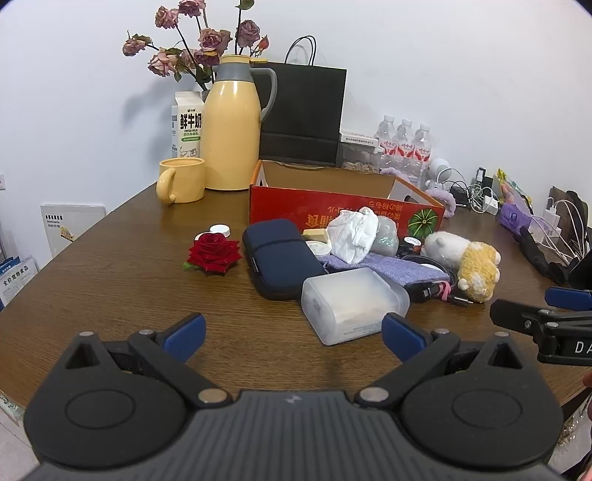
- Determine the distance from the spot at 310,46 to the velvety red rose seen at 214,252. No need to be exact.
- 28 inches
- The spot at 443,315 — depth? No need to be exact.
- 11 inches
- Estimate the camera's range to the zippered navy pouch seen at 278,255. No need to be exact.
- 12 inches
- What's the depth of the wooden table seen at 111,281 in this frame? No need to be exact.
- 10 inches
- How far is the wooden table seen at 111,281 to the zippered navy pouch seen at 278,255? No need to be exact.
- 8 inches
- Give me the range from the camera to the velvety red rose seen at 214,252. No need to be exact.
- 12 inches
- How far is the spot at 310,46 from where the picture was taken? No need to be exact.
- 26 inches
- Depth order question: does the spot at 123,201 come after the spot at 513,291 going away from the camera?
- Yes
